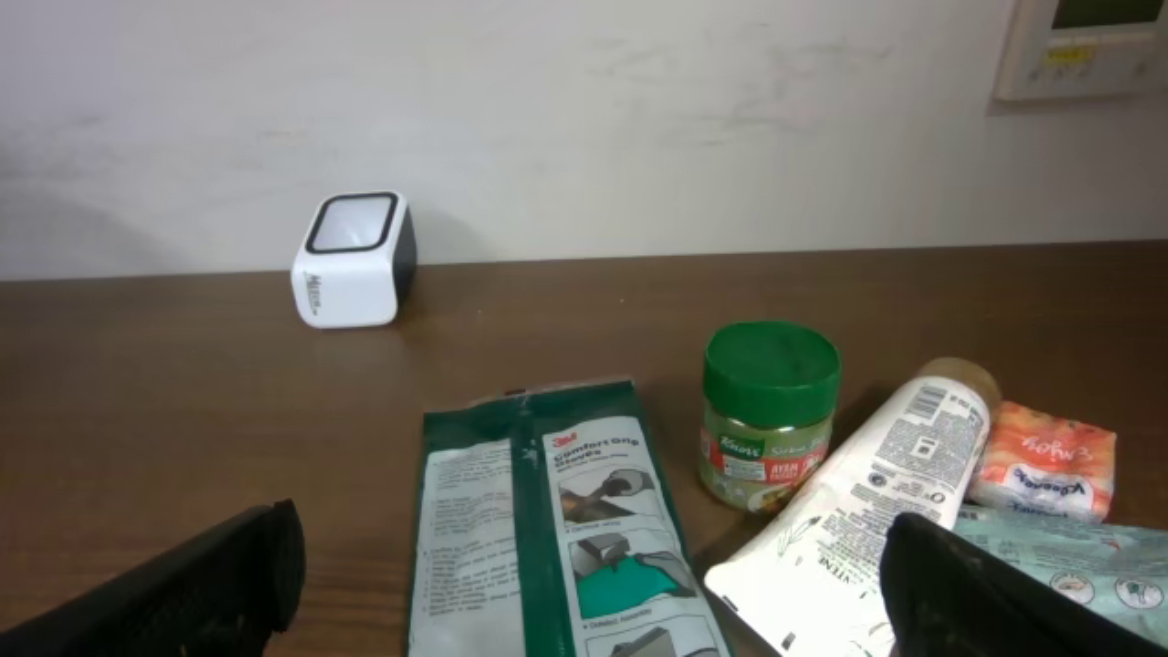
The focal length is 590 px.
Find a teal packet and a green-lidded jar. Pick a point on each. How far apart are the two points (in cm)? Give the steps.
Teal packet: pixel (553, 575), depth ≈ 26.9 cm
Green-lidded jar: pixel (772, 362), depth ≈ 28.8 cm
Difference in the image plane ≈ 14.3 cm
Depth difference = 28.8 - 26.9 = 1.9 cm
Straight-line distance = sqrt(difference in the image plane^2 + depth difference^2) = sqrt(14.3^2 + 1.9^2) = 14.4 cm
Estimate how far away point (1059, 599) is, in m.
0.066
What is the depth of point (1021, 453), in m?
0.304
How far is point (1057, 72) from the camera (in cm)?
51.1
